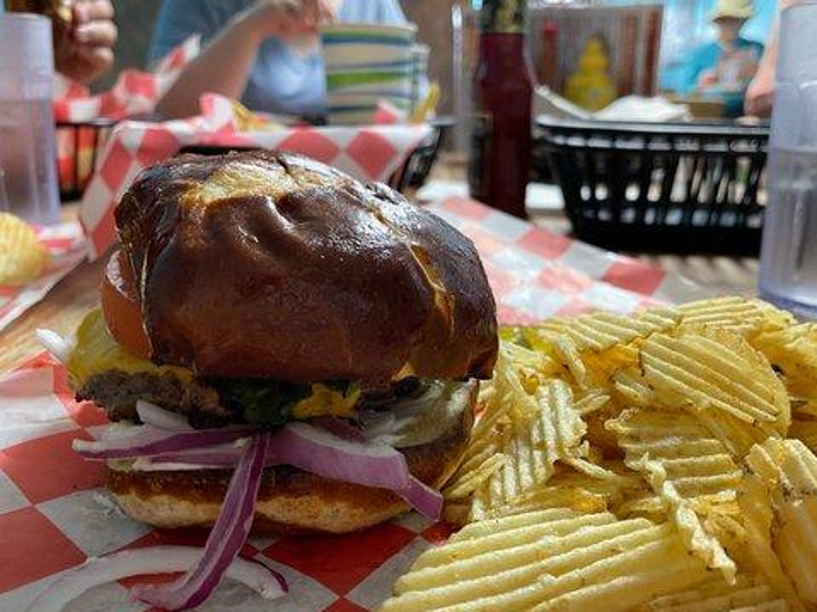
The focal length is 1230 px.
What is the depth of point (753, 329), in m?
0.452
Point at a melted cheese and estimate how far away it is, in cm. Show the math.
Pixel: (121, 360)
Edge pixels: (74, 346), (353, 408)
Apparent size = √((353 - 74)² + (408 - 346)²) = 286 px
True size ≈ 9.2 cm
Depth = focal length × true size / apparent size = 1230 × 9.2 / 286 = 39.6 cm
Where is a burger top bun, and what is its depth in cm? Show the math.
Pixel: (301, 275)
Edge pixels: (116, 224), (495, 323)
Apparent size = √((495 - 116)² + (323 - 224)²) = 392 px
True size ≈ 11.5 cm
Depth = focal length × true size / apparent size = 1230 × 11.5 / 392 = 36.1 cm
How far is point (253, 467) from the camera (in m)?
0.366
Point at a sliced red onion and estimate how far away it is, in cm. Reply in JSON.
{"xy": [128, 570], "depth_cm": 36.0}
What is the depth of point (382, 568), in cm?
37.6
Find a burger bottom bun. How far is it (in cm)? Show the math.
Pixel: (285, 491)
Edge pixels: (121, 505), (456, 467)
Apparent size = √((456 - 121)² + (505 - 467)²) = 337 px
True size ≈ 10.3 cm
Depth = focal length × true size / apparent size = 1230 × 10.3 / 337 = 37.6 cm
